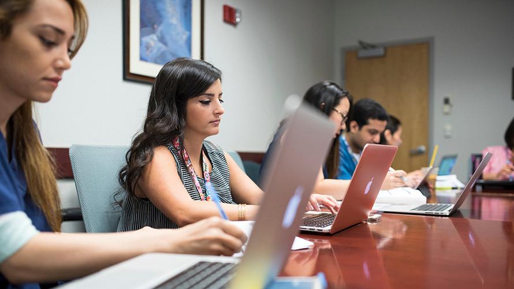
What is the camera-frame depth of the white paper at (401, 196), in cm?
172.9
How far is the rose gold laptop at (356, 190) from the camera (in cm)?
114.7
